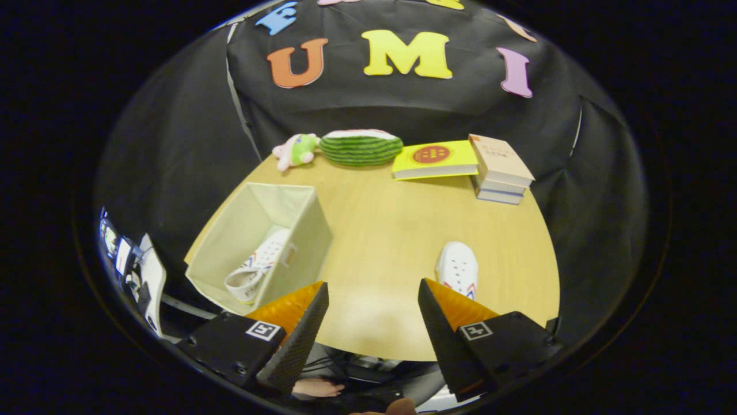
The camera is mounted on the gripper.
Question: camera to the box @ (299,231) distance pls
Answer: From the lens, the box @ (299,231) is about 29.1 centimetres away.

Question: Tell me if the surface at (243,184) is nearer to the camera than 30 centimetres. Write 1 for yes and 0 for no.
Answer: 0

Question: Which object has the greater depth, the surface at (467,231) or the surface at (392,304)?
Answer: Between the surface at (467,231) and the surface at (392,304), the object deeper in the scene is the surface at (467,231).

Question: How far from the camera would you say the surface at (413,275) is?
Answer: The surface at (413,275) sits 35.6 centimetres from the camera.

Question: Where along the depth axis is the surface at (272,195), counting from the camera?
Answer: The surface at (272,195) is at a depth of 36.8 centimetres.

